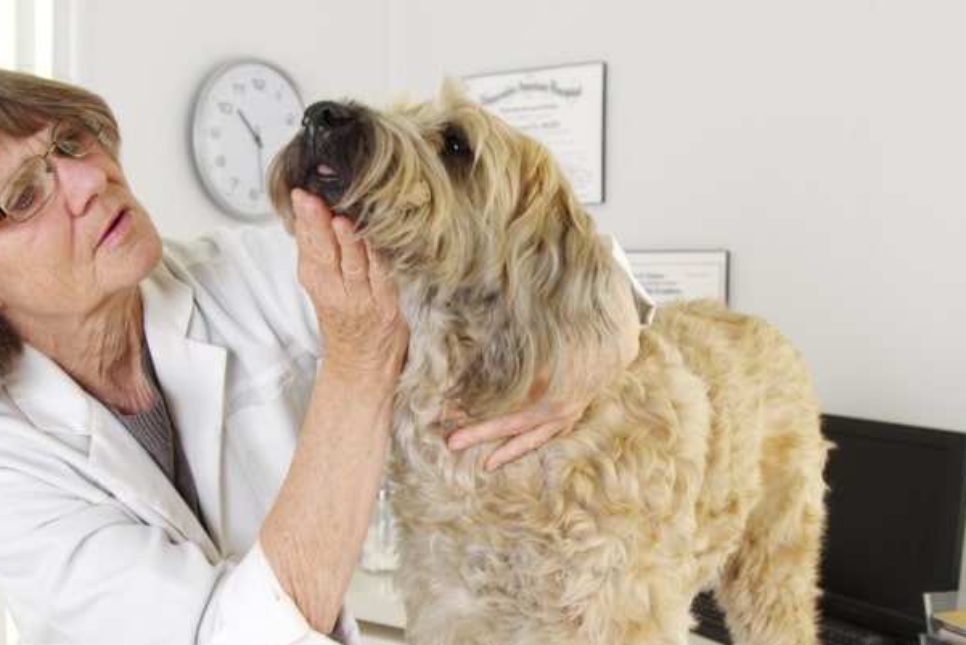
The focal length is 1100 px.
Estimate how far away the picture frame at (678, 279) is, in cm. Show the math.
Edge pixels: (630, 271), (730, 271)
Real span ≈ 27.1 cm
Apparent span = 730 - 630 = 100 px
Depth = focal length * real span / apparent span = 1100 * 27.1 / 100 = 298.1 cm
